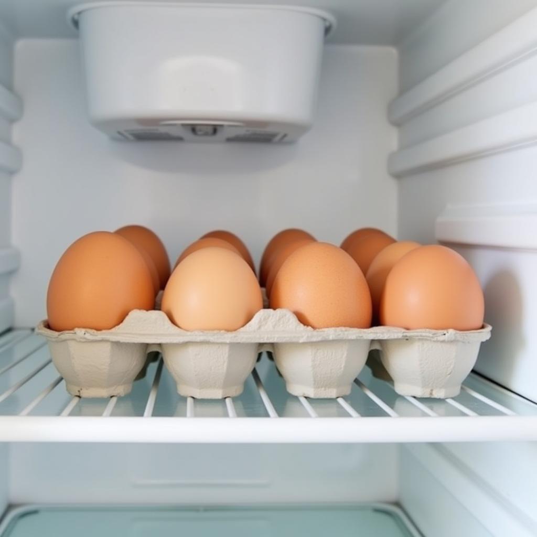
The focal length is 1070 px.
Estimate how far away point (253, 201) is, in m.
0.668
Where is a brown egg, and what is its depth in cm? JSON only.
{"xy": [98, 284], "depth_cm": 47.9}
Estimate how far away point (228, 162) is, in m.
0.667
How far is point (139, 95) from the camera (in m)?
0.557
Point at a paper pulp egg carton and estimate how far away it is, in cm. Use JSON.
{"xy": [243, 348], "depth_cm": 47.7}
